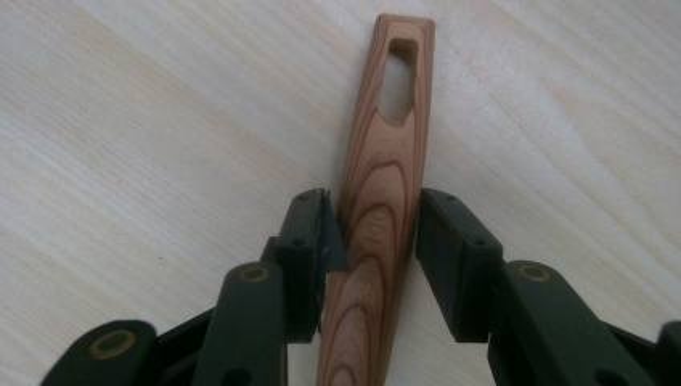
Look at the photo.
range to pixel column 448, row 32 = 4.2 in
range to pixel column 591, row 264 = 4.7 in
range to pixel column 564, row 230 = 4.7 in
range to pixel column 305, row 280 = 2.8 in
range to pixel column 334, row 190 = 4.7 in
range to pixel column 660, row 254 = 4.7 in
